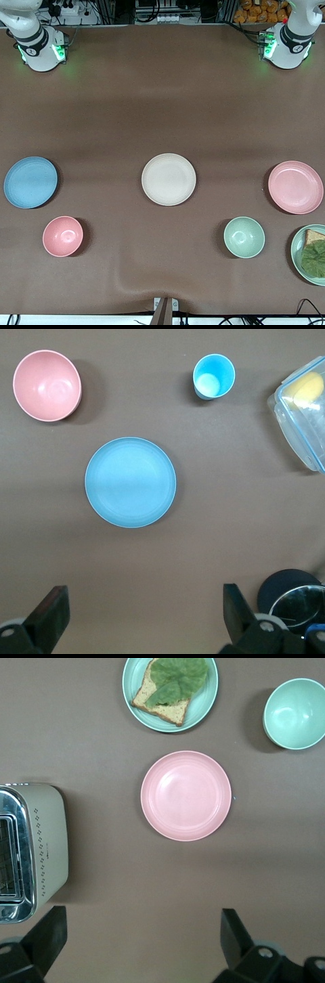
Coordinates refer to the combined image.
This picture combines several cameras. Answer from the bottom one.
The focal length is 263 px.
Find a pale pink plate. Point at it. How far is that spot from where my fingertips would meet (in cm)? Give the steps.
Where the fingertips would meet: at (143, 922), depth ≈ 16.4 cm
Pale pink plate: at (187, 796), depth ≈ 60.0 cm
Ahead = object depth - fingertip depth = 60.0 - 16.4 = 43.6 cm
Right of the fingertips ≈ 7.1 cm
Down from the fingertips ≈ -12.4 cm
Straight-line distance = √(ahead² + right² + down²) = √(43.6² + 7.1² + (-12.4)²) = 45.9 cm
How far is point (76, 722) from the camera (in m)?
0.581
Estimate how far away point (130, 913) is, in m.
0.647
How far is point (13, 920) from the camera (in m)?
0.483
